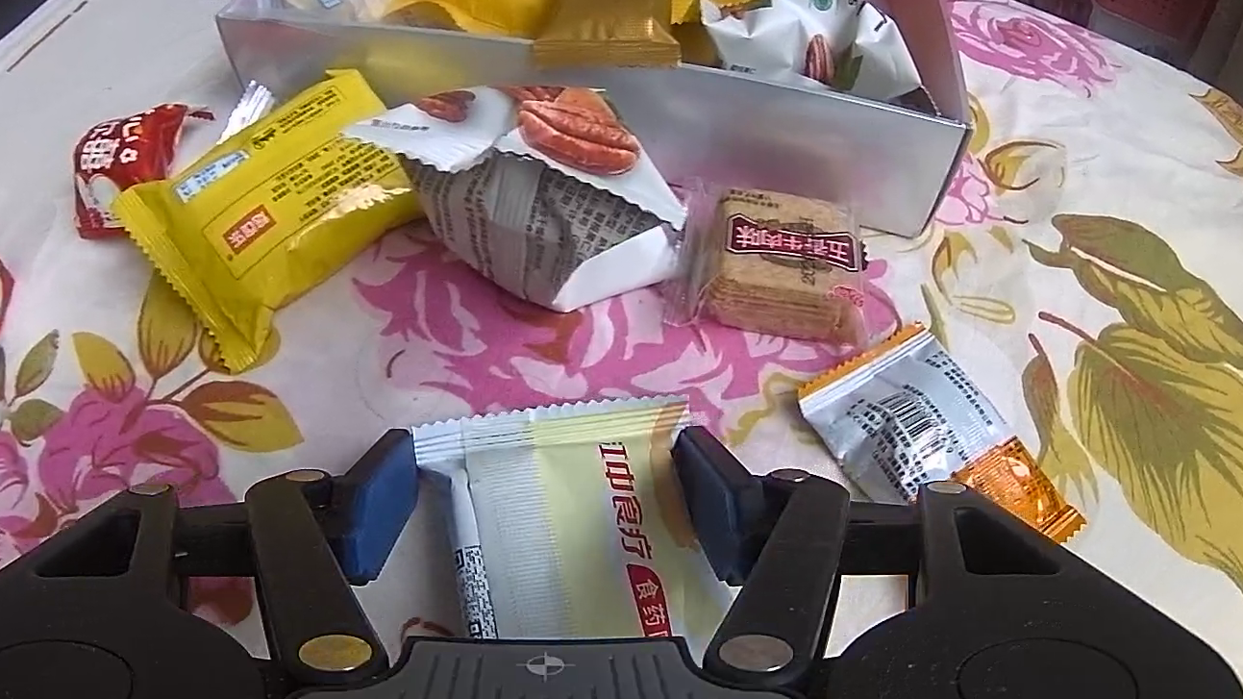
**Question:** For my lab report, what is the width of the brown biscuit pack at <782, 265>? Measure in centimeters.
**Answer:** 4.8cm

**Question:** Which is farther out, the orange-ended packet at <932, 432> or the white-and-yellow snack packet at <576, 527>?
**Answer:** the orange-ended packet

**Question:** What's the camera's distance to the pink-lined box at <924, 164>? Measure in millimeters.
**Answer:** 184mm

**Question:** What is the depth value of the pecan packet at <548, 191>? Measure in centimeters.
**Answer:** 15.1cm

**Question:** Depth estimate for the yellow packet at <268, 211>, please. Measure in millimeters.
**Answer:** 191mm

